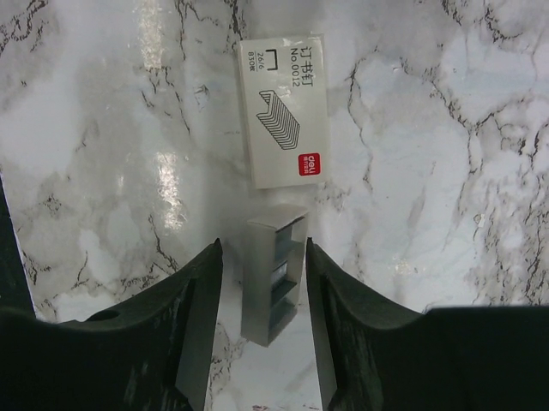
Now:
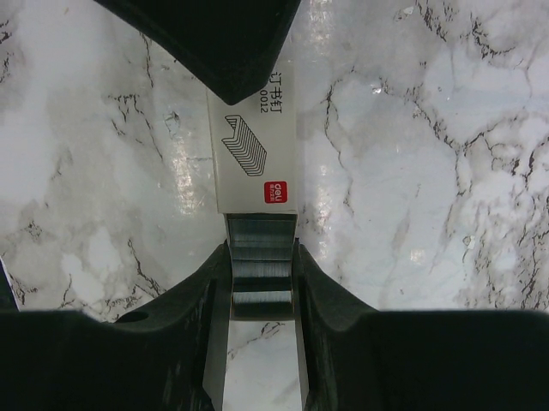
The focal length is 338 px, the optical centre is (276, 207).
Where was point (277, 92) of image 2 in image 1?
[308, 66]
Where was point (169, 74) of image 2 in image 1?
[201, 47]
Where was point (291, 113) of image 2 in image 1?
[321, 86]
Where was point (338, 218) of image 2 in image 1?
[357, 195]
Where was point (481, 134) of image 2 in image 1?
[492, 115]
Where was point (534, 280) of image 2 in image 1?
[539, 259]
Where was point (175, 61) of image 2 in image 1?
[208, 35]
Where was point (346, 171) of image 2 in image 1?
[366, 148]
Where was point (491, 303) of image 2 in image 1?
[500, 282]
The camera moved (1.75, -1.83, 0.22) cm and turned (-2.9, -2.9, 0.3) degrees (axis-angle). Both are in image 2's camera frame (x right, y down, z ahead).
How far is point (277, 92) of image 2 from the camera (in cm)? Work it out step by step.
In image 1: (308, 66)
Lens distortion: small
Without the rotation = (308, 66) rotated by (2.9, 2.9, -0.3) degrees = (325, 44)
Parallax in x = 325 - 277 = 48 px
Pixels from centre = 325 - 276 = 49 px
Depth = (focal length * move right - pixels from centre * move ahead) / parallax = (338 * 1.75 - 49 * 0.22) / 48 = (591.5 - 10.78) / 48 = 580.72 / 48 = 12.1 cm
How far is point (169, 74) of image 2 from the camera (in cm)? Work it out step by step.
In image 1: (201, 47)
Lens distortion: small
Without the rotation = (201, 47) rotated by (2.9, 2.9, -0.3) degrees = (216, 28)
Parallax in x = 216 - 169 = 47 px
Pixels from centre = 216 - 276 = -60 px
Depth = (focal length * move right - pixels from centre * move ahead) / parallax = (338 * 1.75 - (-60) * 0.22) / 47 = (591.5 - (-13.2)) / 47 = 604.7 / 47 = 12.9 cm
